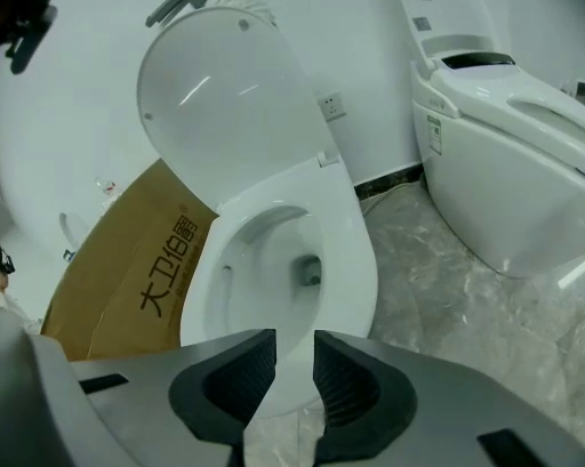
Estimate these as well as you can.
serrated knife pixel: serrated knife not found
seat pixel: (352, 258)
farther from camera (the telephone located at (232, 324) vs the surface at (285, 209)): not in view
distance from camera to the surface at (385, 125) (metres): 0.547
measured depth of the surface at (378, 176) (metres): 0.706
